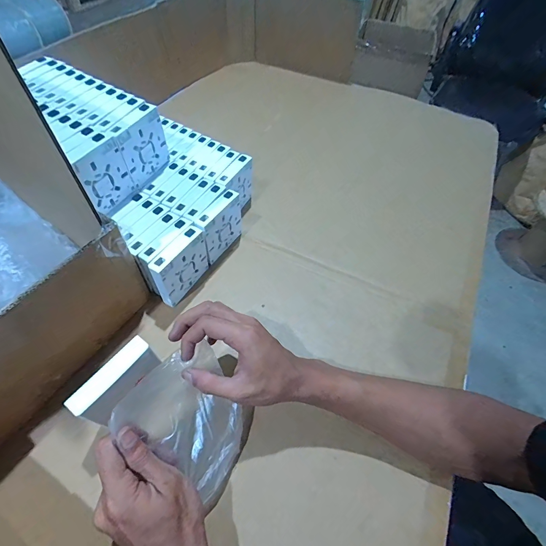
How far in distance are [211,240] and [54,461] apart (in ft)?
1.037

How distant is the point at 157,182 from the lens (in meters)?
0.483

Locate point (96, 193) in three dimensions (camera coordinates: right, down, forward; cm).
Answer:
(-23.1, -10.3, 40.9)

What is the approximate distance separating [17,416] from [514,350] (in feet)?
5.423

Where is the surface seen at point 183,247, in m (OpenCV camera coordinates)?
(-0.117, -0.033, 0.409)

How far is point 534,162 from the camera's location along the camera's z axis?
1581mm

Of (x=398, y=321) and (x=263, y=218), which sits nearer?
(x=398, y=321)

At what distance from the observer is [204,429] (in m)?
0.314

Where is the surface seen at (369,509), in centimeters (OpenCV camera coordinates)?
(10.1, 24.6, 32.7)

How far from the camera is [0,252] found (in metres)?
0.384

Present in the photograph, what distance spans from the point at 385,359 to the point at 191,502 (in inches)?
11.05

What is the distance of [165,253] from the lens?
0.399m

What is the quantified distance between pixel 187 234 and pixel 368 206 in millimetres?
676

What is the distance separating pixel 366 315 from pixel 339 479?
0.211m

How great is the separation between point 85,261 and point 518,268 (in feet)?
6.587

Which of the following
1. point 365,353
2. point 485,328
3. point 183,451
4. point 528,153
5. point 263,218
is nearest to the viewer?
point 183,451

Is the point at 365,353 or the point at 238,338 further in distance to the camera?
the point at 365,353

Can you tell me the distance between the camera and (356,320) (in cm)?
45.5

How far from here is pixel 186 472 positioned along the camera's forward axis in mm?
296

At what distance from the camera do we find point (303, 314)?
0.460 m

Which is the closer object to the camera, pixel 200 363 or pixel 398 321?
pixel 200 363

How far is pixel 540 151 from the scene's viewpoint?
153.8cm

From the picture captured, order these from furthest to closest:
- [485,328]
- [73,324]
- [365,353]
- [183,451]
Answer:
[485,328] > [365,353] > [73,324] > [183,451]
